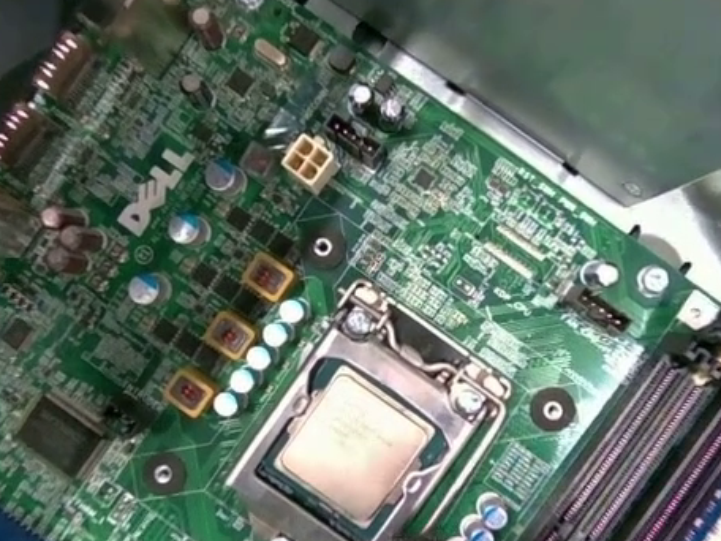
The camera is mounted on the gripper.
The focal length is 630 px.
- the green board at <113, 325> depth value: 173 millimetres
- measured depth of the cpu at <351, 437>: 162 millimetres
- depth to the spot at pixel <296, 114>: 174 millimetres
